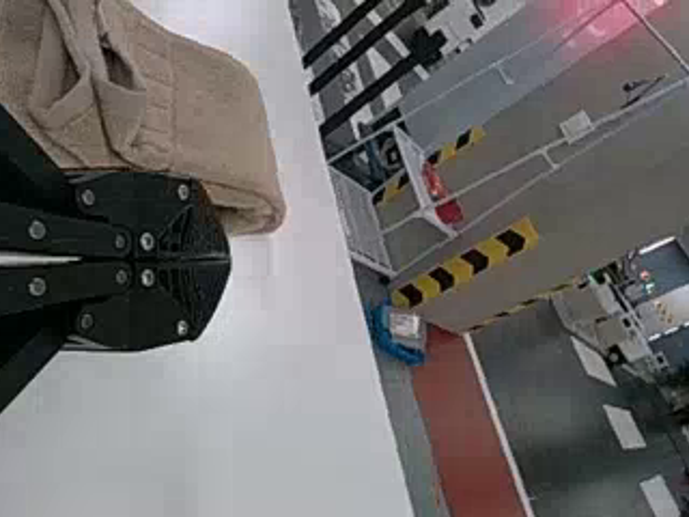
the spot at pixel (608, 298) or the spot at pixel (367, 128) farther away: The spot at pixel (608, 298).
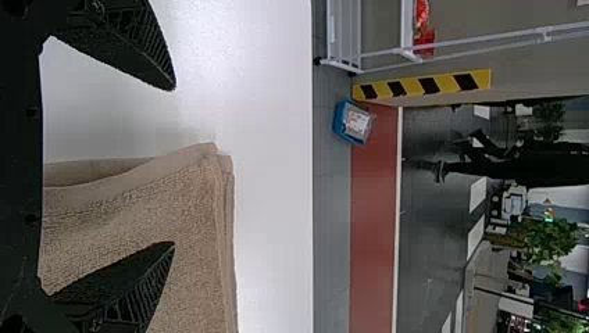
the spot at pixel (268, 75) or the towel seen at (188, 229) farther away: The spot at pixel (268, 75).
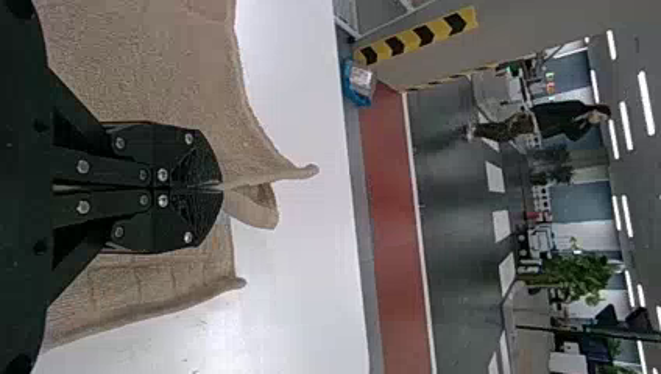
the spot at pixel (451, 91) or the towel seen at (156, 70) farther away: The spot at pixel (451, 91).
